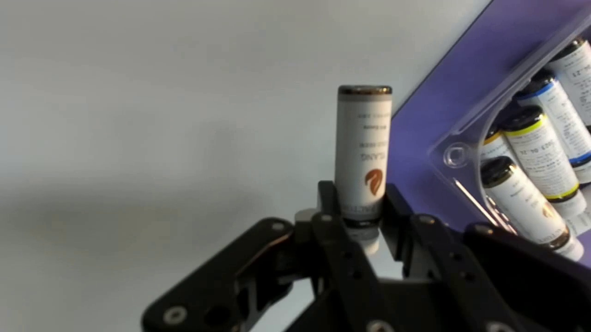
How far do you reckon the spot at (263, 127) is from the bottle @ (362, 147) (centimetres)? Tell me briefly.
Best guess: 11.8 centimetres.

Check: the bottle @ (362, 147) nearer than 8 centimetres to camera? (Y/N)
N

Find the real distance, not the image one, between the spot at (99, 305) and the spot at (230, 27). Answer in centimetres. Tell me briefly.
I get 25.7 centimetres.

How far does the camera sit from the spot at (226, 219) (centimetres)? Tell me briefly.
26.9 centimetres or so.

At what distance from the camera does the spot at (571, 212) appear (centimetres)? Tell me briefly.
I'd estimate 22.4 centimetres.

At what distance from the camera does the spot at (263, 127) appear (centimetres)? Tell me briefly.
That's 24.9 centimetres.

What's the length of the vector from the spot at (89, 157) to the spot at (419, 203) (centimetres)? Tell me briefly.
Around 25.5 centimetres, point to point.

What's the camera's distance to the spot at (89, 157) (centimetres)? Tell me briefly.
Around 26.1 centimetres.

